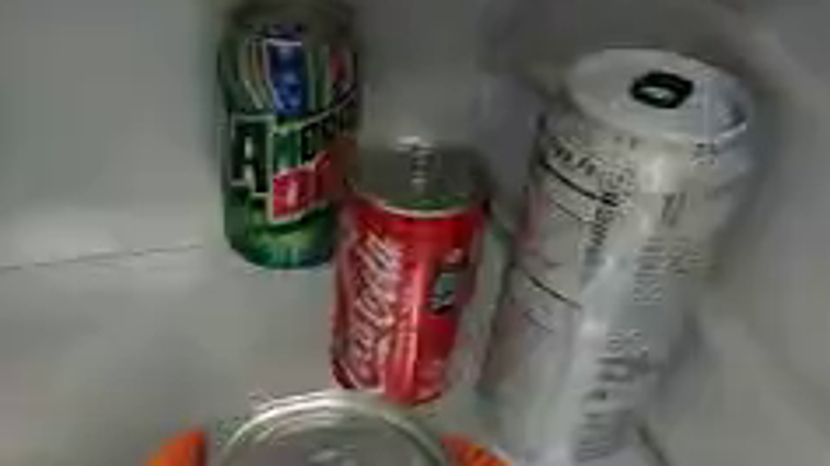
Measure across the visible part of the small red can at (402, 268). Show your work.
True span ≈ 5.5 cm
Edges: (333, 256), (474, 282)
Span in the image = sqrt((474 - 333)^2 + (282 - 256)^2) = 143 px
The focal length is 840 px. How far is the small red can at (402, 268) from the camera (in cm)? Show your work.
Depth = focal length * true span / span in the image = 840 * 5.5 / 143 = 32.3 cm
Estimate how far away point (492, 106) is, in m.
0.437
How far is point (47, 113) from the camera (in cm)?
39.4
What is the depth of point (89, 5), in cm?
36.8
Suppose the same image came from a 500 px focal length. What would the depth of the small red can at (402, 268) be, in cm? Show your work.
Depth = focal length * true span / span in the image = 500 * 5.5 / 143 = 19.2 cm
